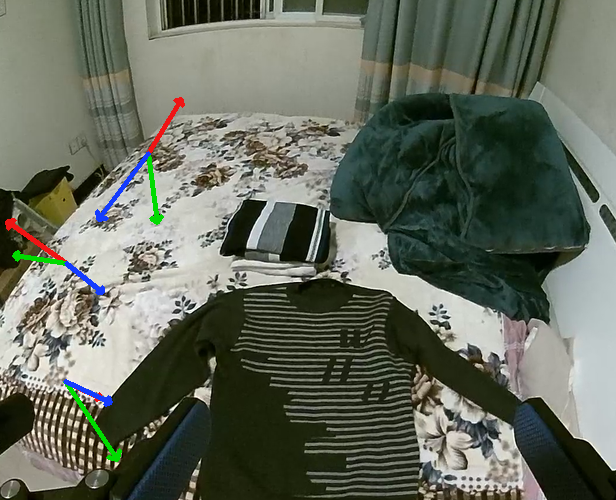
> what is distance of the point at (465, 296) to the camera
986 millimetres.
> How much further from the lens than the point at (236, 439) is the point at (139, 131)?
1755 millimetres.
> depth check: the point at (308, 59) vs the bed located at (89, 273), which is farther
The point at (308, 59).
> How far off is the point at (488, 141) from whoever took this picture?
1027 millimetres.
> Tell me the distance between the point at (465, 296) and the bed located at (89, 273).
1235 millimetres.
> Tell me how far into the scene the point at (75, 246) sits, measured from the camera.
1221 millimetres.
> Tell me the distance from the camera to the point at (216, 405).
778 millimetres.
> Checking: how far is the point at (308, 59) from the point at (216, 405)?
1782 millimetres.
